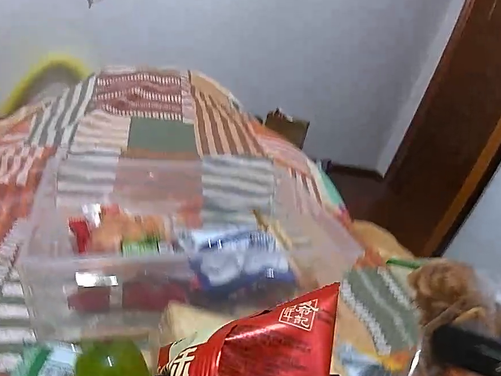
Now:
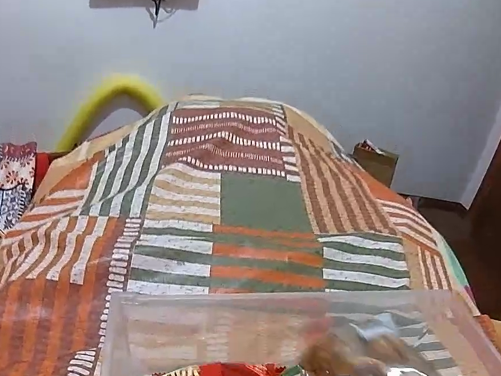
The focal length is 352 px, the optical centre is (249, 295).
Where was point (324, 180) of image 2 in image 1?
[214, 122]
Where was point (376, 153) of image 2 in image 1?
[286, 120]
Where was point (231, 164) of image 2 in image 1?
[139, 111]
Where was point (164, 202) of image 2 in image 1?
[86, 135]
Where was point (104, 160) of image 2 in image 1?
[42, 112]
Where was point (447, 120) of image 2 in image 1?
[362, 93]
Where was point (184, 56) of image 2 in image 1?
[115, 34]
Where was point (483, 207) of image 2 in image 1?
[397, 173]
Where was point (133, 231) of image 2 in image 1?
[62, 153]
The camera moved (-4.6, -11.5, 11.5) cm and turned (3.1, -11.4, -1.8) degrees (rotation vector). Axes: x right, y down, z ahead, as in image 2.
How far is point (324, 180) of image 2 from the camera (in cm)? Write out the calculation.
In image 1: (214, 122)
Lens distortion: too large to triangulate
Estimated depth ~ 48.9 cm
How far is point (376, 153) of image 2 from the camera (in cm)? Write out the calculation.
In image 1: (286, 120)
Lens distortion: too large to triangulate
Estimated depth ~ 133.1 cm
